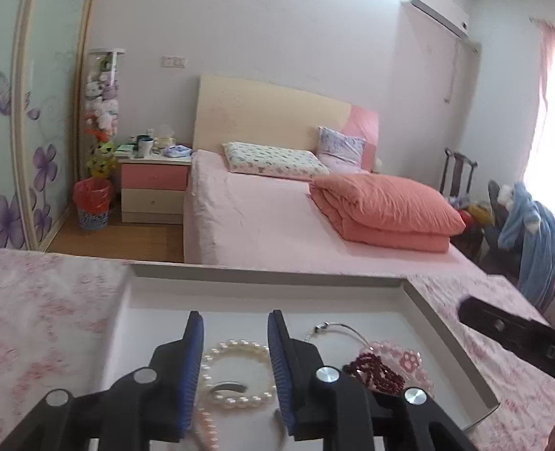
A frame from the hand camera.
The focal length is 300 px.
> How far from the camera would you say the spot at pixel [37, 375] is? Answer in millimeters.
145 mm
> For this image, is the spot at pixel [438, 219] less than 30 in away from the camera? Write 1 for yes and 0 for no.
0
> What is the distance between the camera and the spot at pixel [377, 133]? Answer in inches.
92.9 in
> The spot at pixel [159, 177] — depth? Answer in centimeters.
173.6 cm
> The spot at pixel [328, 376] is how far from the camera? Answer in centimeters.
7.5 cm
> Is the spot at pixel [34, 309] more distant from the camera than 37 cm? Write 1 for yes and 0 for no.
0
